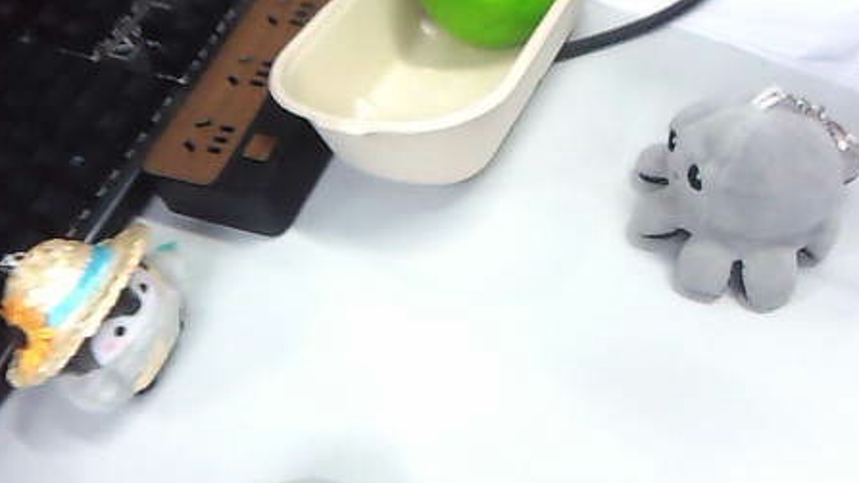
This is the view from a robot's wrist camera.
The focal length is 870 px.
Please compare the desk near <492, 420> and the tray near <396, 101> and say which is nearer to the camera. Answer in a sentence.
Of the desk near <492, 420> and the tray near <396, 101>, the camera is closer to the desk.
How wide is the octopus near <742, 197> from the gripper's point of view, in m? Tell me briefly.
Measured across, the octopus near <742, 197> comes to 0.073 m.
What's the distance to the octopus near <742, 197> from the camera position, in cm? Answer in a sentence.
The distance between the lens and the octopus near <742, 197> is 31.3 cm.
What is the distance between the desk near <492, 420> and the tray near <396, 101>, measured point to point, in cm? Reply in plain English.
Straight-line distance, the desk near <492, 420> to the tray near <396, 101>: 17.0 cm.
